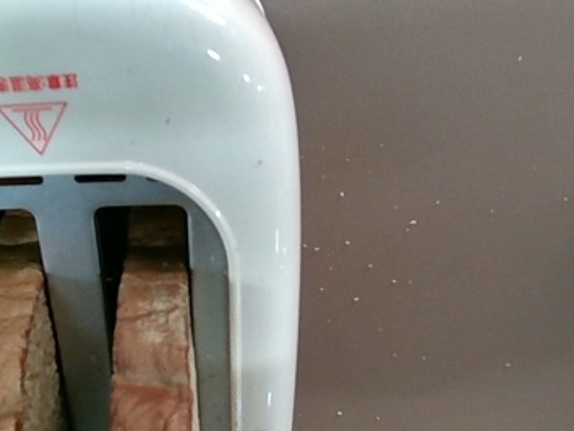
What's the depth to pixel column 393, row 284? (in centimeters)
Close to 36.8 cm.
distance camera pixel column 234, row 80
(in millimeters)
Around 154 mm.
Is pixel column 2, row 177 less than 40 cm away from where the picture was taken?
yep
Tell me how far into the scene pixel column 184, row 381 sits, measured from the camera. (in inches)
It's roughly 5.5 in from the lens.
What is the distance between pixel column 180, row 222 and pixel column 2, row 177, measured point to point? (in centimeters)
I'd say 5.0 cm.
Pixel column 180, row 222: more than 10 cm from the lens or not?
yep
